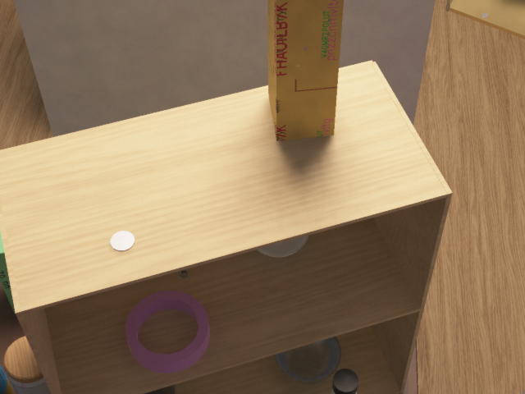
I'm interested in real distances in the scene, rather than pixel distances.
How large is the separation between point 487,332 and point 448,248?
0.251m

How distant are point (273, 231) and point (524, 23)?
2.127 m

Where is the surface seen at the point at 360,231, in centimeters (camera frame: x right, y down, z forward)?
(12.9, 4.5, 118.3)

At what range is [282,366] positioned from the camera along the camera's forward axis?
4.255 feet

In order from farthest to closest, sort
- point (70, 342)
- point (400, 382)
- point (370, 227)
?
1. point (400, 382)
2. point (370, 227)
3. point (70, 342)

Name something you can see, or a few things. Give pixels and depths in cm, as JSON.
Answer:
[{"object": "bowl", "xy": [311, 361], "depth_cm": 131.4}]

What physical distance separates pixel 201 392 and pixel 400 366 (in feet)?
0.943

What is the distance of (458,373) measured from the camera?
206.2cm

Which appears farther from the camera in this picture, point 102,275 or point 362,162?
point 362,162

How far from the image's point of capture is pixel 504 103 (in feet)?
8.508

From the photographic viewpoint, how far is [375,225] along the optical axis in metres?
1.188

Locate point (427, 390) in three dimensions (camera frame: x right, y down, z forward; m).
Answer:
(0.376, 0.439, 2.037)

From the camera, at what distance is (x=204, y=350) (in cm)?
107.2

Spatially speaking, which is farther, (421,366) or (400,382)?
(421,366)

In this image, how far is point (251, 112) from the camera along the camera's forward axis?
100.4 centimetres

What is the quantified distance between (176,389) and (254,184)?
0.472 metres

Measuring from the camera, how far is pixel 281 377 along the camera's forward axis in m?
1.303

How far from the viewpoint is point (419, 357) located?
82.25 inches
